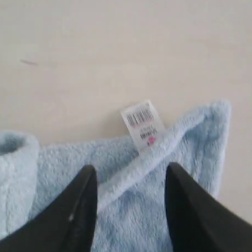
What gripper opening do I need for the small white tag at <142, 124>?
Approx. 2.9 centimeters
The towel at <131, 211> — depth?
Approx. 21.6 centimeters
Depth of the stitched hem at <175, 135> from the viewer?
Approx. 22.7 centimeters
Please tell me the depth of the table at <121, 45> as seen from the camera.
Approx. 25.1 centimeters
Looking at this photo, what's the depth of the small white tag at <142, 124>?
Approx. 23.3 centimeters
